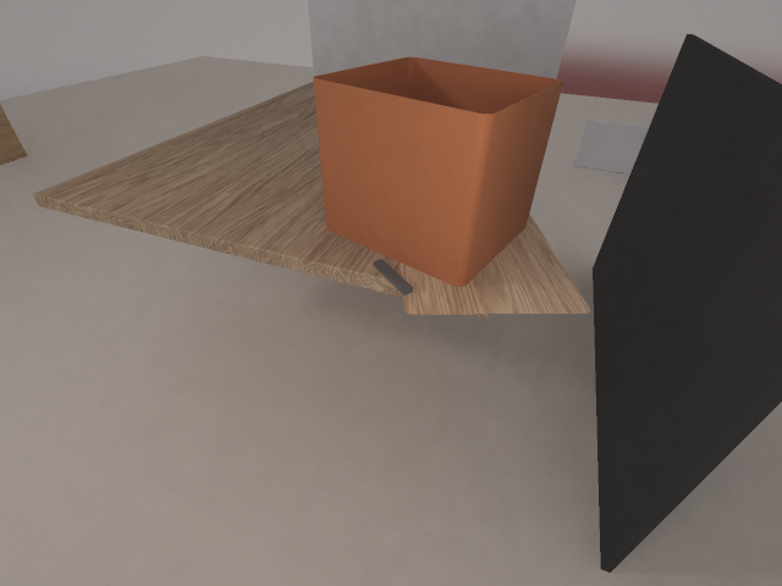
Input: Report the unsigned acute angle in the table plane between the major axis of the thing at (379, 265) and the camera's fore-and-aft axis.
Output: 34°.
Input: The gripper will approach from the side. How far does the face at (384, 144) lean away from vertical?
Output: 0°.
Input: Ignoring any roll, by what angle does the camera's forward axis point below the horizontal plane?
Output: 38°.
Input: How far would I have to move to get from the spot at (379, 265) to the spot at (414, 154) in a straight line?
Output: 0.18 m.
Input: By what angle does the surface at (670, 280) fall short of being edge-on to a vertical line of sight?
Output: 0°.
